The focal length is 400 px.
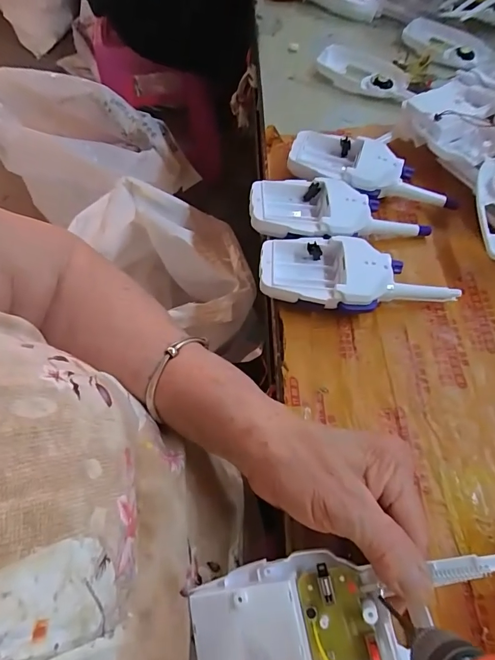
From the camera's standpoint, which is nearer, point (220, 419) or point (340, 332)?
point (220, 419)

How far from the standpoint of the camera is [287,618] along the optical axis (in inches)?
7.93

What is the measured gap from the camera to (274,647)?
19.9 cm

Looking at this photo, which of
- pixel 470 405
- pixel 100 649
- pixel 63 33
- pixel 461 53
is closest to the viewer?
pixel 100 649

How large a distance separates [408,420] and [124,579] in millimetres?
219

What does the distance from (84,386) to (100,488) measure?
4.5 centimetres

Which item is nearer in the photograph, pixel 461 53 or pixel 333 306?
pixel 333 306

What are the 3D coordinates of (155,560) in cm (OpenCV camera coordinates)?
(-4.8, 12.0, 20.8)

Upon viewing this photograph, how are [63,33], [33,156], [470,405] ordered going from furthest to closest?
[63,33] > [33,156] > [470,405]

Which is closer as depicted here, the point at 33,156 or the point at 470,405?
the point at 470,405

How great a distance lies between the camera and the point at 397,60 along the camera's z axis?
1.678 ft

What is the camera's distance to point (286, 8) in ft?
1.964

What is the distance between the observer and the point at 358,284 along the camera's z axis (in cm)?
31.7

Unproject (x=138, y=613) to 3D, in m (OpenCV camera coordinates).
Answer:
(-0.053, 0.137, 0.193)

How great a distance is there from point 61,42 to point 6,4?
9.95 inches

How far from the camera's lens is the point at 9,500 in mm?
133

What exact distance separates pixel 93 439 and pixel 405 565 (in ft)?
0.509

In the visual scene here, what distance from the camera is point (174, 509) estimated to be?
0.753ft

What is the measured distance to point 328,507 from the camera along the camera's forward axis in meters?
0.195

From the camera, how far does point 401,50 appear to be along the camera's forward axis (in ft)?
1.735

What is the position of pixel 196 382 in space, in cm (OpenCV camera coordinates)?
(-3.1, 3.2, 24.4)

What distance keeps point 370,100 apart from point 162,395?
463 mm

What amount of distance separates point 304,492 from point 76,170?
0.825 m
